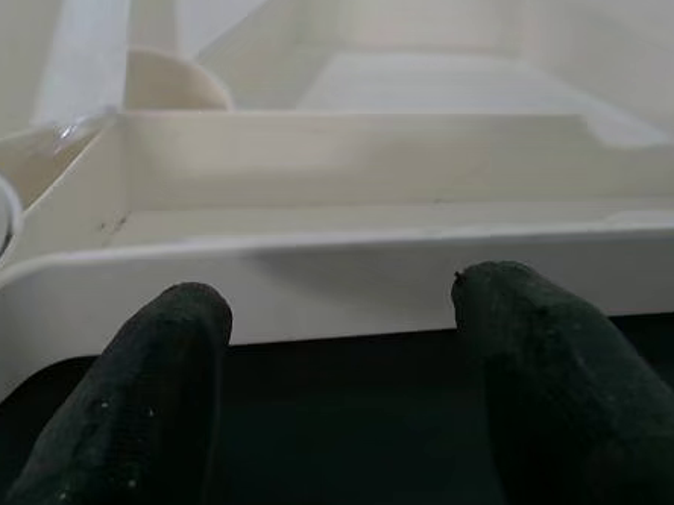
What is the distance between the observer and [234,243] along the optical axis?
0.118m

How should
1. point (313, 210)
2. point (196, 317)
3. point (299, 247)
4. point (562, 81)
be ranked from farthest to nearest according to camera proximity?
point (562, 81) → point (313, 210) → point (299, 247) → point (196, 317)

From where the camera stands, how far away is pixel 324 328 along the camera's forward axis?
0.131 meters

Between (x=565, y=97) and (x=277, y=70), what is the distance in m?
0.119

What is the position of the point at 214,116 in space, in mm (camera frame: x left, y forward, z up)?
(32, 160, 36)

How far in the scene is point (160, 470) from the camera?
0.064 metres

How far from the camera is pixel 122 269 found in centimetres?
11.2

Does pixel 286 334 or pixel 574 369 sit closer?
pixel 574 369

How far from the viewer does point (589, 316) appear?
0.077 metres

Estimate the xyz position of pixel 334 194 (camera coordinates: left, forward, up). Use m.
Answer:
(0.001, 0.177, 0.016)

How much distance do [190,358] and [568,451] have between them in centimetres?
4.3

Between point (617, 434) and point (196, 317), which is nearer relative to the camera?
point (617, 434)

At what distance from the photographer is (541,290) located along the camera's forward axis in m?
0.085

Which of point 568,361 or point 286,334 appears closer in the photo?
point 568,361

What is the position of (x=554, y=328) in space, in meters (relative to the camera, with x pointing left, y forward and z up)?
(-0.025, 0.073, -0.009)

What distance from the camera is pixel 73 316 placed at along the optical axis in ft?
0.390

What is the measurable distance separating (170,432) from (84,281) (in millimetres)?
55

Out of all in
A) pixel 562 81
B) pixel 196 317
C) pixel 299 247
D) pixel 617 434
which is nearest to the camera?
pixel 617 434

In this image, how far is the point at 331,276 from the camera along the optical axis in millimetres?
121

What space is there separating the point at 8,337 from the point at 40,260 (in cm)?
2.1

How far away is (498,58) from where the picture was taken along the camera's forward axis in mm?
275

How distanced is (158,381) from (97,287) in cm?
5.2

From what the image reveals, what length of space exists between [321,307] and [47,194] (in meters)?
0.062
